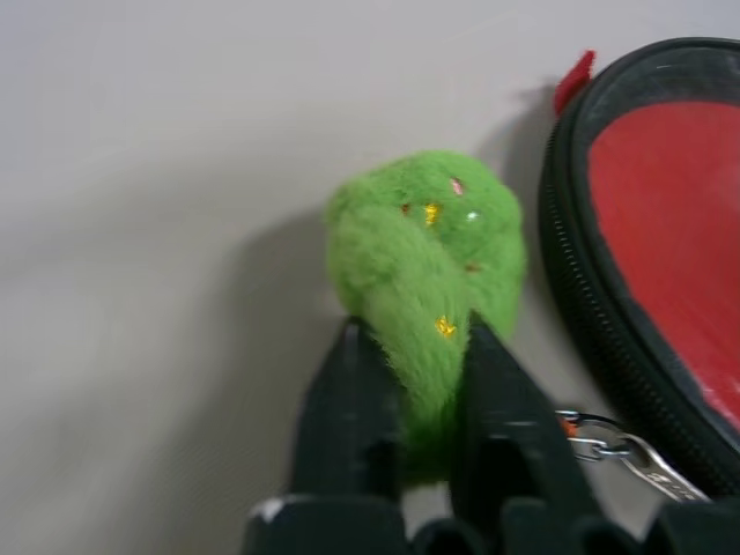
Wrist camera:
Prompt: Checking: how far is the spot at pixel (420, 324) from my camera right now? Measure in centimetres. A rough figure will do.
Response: 7

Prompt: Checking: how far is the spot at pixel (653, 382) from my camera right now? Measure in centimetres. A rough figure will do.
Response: 10

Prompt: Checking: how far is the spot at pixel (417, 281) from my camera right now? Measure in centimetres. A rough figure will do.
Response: 8

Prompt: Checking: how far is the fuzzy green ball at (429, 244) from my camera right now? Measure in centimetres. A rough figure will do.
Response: 9

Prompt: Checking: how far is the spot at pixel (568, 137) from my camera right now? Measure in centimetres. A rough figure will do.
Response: 13

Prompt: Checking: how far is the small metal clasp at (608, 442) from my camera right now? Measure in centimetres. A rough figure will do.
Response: 11

